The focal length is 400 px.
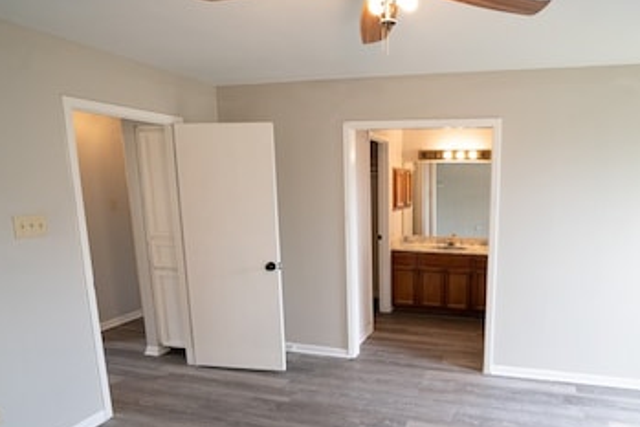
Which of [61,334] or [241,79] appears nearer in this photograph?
[61,334]

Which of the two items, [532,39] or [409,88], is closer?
[532,39]

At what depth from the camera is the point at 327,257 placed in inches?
141

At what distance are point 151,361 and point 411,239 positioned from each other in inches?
122

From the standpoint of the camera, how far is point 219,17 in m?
2.31

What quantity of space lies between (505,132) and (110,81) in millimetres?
2654

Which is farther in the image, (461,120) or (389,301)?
(389,301)

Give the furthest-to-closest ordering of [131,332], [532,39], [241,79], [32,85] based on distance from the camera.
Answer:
1. [131,332]
2. [241,79]
3. [32,85]
4. [532,39]

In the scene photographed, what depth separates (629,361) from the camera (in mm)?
2447

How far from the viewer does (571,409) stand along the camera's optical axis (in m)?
2.31

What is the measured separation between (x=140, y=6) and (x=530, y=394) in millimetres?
3280

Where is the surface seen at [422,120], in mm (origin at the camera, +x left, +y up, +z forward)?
(-847, 714, 3102)

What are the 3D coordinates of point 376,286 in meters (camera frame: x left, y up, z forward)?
(-0.76, -0.91, 4.80)

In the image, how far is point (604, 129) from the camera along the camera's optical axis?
248 cm

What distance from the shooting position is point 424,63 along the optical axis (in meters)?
2.81

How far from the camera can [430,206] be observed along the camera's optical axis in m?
5.05

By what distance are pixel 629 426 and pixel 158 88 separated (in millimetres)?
4033

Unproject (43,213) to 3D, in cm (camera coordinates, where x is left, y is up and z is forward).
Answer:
(144, -3, 271)

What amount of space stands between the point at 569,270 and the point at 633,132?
1.05 meters

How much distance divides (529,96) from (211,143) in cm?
240

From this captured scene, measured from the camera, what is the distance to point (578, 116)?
256 cm

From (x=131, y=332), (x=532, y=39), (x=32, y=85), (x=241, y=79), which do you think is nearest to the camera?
(x=532, y=39)

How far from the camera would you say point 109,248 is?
5.09 metres
